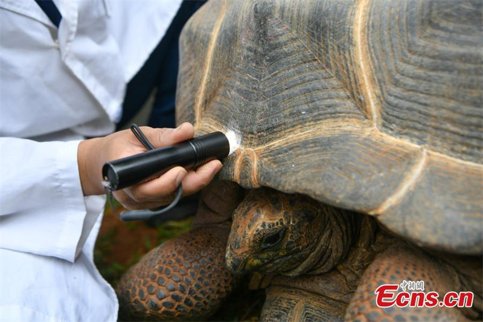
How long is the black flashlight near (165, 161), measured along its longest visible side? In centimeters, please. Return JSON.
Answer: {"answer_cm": 12.5}
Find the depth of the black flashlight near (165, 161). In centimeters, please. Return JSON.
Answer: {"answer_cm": 64.9}
